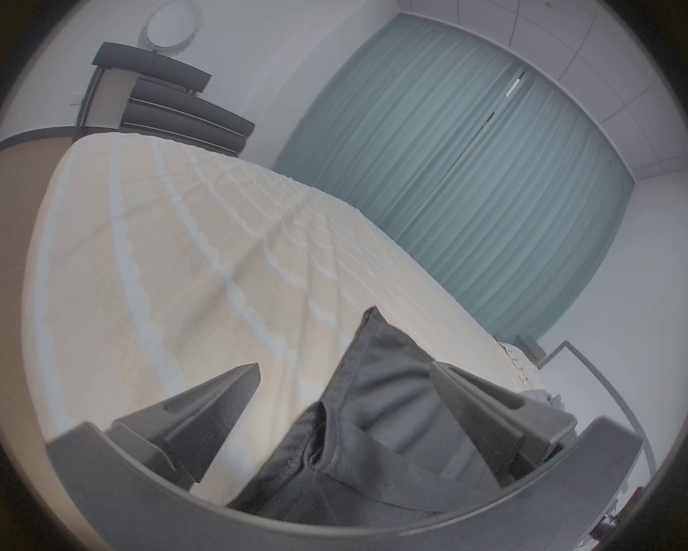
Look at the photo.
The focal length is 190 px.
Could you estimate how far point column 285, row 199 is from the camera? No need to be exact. It's 0.43m away.
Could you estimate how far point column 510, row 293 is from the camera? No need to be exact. It's 1.27m away.
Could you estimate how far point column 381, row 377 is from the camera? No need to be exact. It's 0.18m away.
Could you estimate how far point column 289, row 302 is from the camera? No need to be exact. It's 0.18m away.
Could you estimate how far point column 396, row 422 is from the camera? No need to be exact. It's 0.14m away.
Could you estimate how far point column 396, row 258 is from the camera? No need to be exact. It's 0.78m away.
